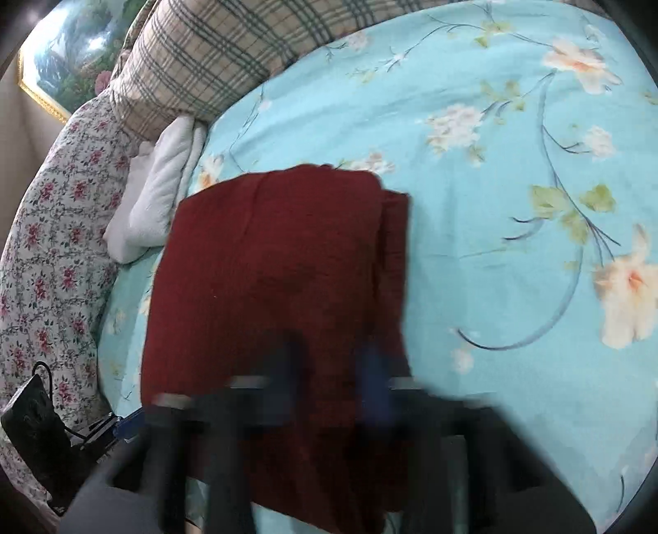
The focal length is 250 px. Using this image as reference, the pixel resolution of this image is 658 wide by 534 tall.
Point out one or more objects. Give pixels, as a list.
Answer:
- floral quilt (49, 255)

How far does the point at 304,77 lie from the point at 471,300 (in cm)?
38.3

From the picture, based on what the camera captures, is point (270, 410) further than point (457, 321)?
No

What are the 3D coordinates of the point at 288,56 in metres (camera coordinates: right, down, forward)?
(-0.063, -0.370, 0.311)

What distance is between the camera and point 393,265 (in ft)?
0.483

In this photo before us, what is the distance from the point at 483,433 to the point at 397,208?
14.2 centimetres

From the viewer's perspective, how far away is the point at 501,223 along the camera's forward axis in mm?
126

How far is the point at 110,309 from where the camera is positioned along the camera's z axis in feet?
1.462

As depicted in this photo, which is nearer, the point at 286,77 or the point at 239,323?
the point at 239,323

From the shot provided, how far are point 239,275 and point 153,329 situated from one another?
9.2 cm

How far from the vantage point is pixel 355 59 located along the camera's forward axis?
257 mm

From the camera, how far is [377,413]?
6.9 centimetres

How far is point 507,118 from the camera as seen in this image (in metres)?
0.138

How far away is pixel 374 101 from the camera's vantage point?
8.81 inches

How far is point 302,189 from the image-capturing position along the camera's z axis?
0.555ft

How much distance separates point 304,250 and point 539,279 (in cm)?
13.5

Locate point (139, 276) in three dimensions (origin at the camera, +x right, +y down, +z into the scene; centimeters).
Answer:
(-39.8, 0.7, 43.6)

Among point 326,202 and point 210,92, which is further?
point 210,92
